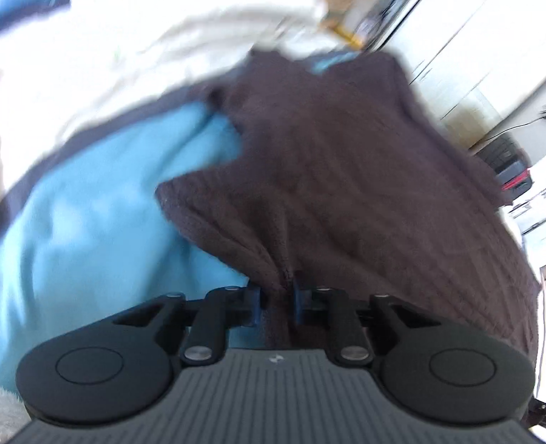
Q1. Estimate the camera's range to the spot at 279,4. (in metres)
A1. 0.271 m

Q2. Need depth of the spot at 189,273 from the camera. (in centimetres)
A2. 14.9 cm

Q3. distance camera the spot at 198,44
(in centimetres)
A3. 24.5 cm

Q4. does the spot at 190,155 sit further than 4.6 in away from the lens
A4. yes

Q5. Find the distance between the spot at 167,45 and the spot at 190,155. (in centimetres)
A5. 14.0 cm

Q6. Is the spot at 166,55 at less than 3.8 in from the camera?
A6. no

